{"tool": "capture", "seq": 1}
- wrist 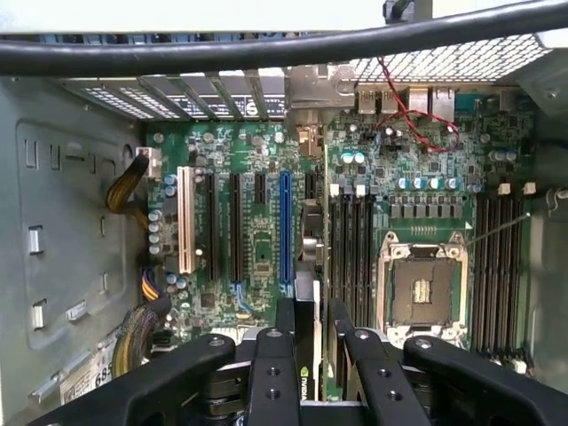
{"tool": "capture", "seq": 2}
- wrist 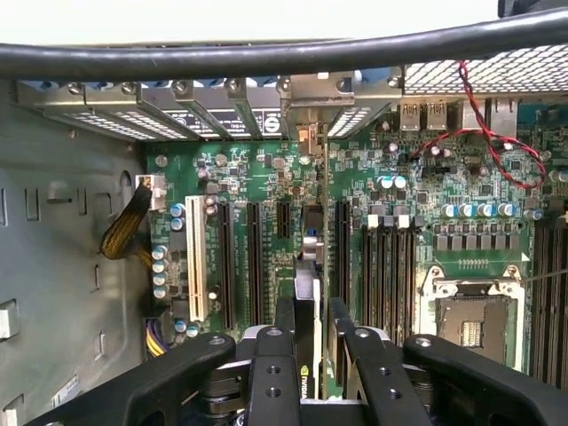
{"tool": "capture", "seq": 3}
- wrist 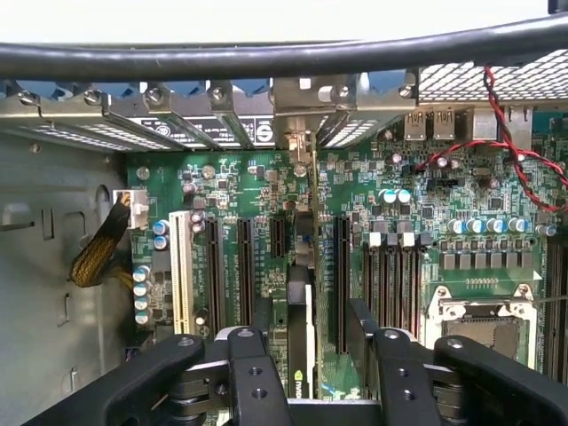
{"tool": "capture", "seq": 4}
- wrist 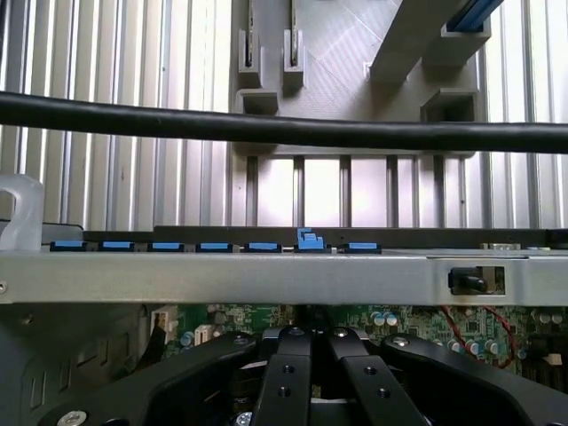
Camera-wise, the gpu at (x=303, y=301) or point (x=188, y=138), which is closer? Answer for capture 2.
The gpu at (x=303, y=301).
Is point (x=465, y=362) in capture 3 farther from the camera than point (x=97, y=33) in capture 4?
No.
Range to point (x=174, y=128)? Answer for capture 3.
146 mm.
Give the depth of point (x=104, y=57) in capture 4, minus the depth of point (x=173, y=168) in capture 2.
57 mm.
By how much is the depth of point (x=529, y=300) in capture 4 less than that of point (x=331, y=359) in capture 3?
114 mm.
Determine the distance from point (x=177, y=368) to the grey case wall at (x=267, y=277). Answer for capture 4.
41 mm.
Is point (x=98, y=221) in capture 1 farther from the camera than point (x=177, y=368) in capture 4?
Yes.
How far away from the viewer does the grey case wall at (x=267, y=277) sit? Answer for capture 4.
119 mm.
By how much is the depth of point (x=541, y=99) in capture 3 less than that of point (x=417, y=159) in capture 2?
40 mm.
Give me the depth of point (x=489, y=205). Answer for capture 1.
287 mm.
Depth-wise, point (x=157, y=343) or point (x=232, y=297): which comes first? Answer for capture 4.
Point (x=232, y=297).
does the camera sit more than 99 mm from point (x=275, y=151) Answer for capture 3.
Yes.
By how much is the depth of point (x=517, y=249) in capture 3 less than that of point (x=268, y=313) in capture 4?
39 mm.
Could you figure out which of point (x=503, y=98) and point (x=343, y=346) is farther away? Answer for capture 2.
Point (x=503, y=98).
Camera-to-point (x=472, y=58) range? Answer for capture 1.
199 mm.
